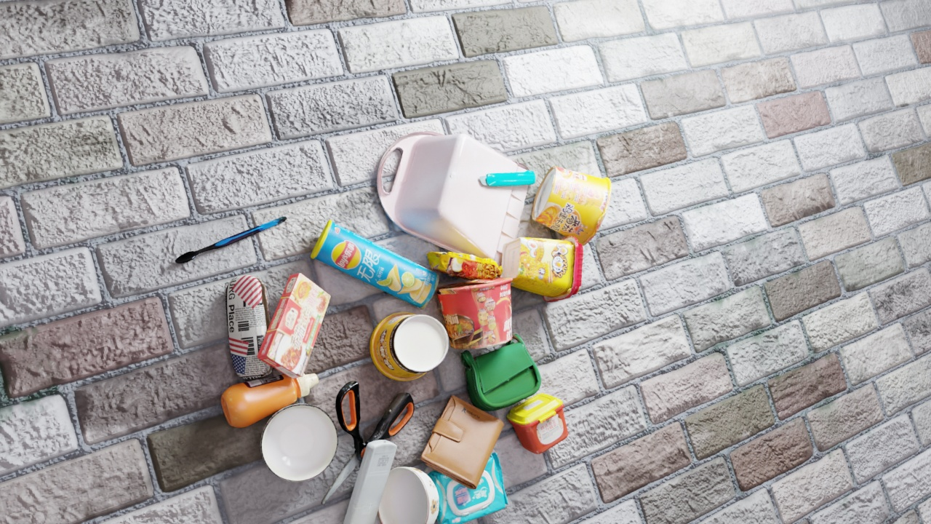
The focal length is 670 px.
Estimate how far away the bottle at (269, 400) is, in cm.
104.9
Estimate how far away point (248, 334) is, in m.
1.00
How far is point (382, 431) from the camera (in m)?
1.06
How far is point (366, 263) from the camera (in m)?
1.10
